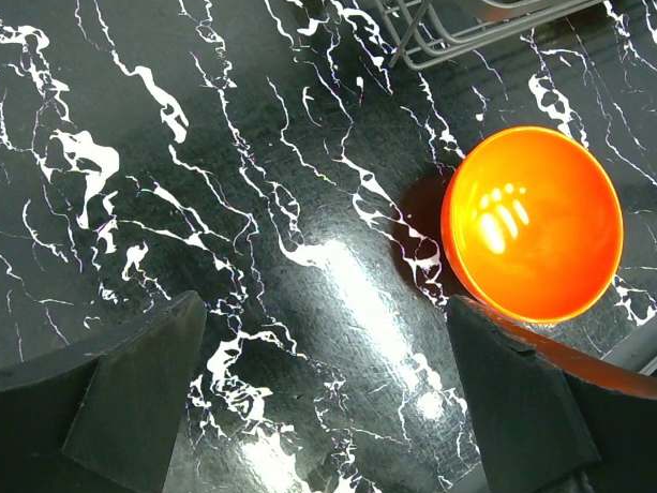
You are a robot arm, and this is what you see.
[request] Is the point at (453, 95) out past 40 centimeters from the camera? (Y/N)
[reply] N
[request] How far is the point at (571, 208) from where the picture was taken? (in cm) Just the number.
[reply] 25.8
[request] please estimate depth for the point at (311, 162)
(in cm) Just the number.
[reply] 26.8
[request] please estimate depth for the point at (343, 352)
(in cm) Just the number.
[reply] 26.0
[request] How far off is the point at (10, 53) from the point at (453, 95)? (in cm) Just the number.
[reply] 27.5
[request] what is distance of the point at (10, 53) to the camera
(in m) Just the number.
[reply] 0.239
